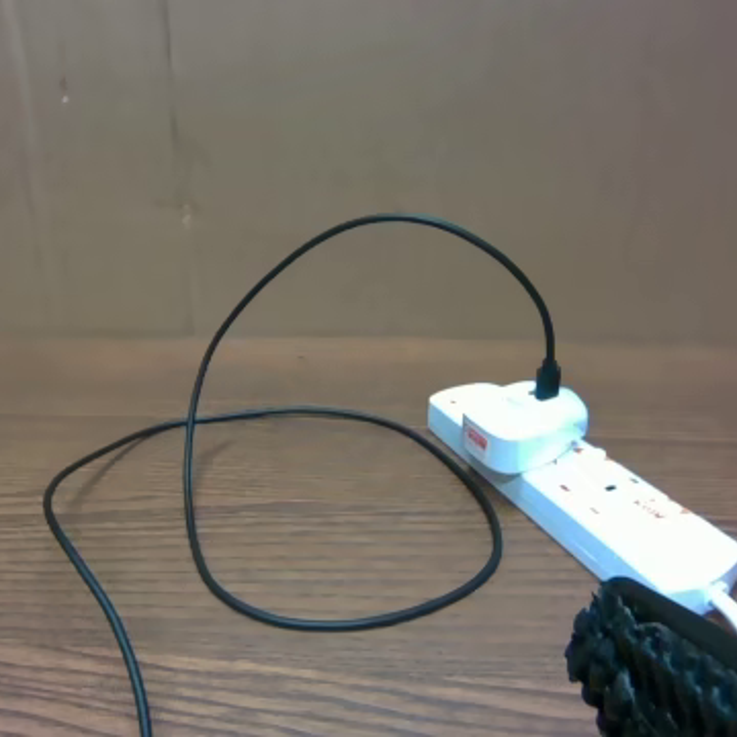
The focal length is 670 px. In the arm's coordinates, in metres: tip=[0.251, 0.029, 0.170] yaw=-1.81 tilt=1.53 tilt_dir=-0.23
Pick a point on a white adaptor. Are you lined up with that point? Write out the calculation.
White adaptor: at (508, 428)
Going straight down, the gripper lands: below the picture
Error right in the picture ≈ 0.125 m
Error up in the picture ≈ 0.252 m
Picture right, in the arm's axes = (cos(yaw), sin(yaw)) = (cos(-1.81), sin(-1.81)) = (-0.237, -0.972)
Picture up, in the arm's axes = (-sin(yaw), cos(yaw)) = (0.972, -0.237)
Move = error right × picture right + error up × picture up = 0.125 × (-0.237, -0.972) + 0.252 × (0.972, -0.237) = (0.215, -0.181) m
New position = tip + move = (0.251, 0.029) + (0.215, -0.181) = (0.466, -0.152) m
Length of the move = √(0.215² + (-0.181)²) = 0.281 m
Lined up (within 0.02 m)? 0.281 ≥ 0.02, so no
